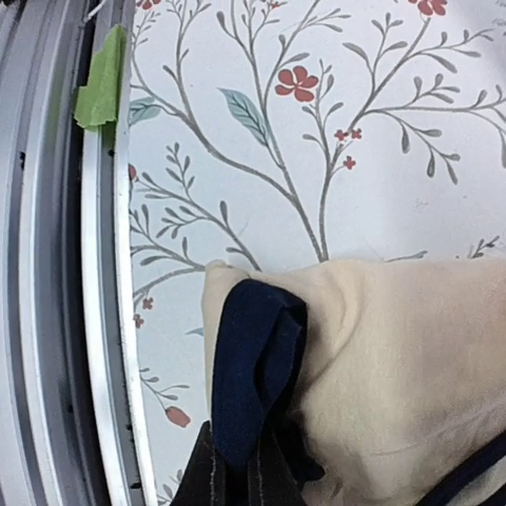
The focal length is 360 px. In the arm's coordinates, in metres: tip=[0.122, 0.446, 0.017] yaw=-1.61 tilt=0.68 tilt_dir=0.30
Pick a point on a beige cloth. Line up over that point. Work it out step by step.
Beige cloth: pixel (431, 353)
Spot straight below the gripper: (244, 425)
Gap right in the image: about 0.054 m
Gap up in the image: about 0.021 m
Image right, in the arm's axes = (cos(yaw), sin(yaw)) = (cos(-1.61), sin(-1.61)) = (-0.039, -0.999)
Image up, in the arm's axes = (-sin(yaw), cos(yaw)) = (0.999, -0.039)
Move = gap right * image right + gap up * image up = 0.054 * (-0.039, -0.999) + 0.021 * (0.999, -0.039) = (0.019, -0.055) m
New position = tip + move = (0.122, 0.446) + (0.019, -0.055) = (0.141, 0.391) m
Length of the move = sqrt(0.019^2 + (-0.055)^2) = 0.058 m
Lined up to begin with (within 0.02 m)? 0.058 >= 0.02, so no
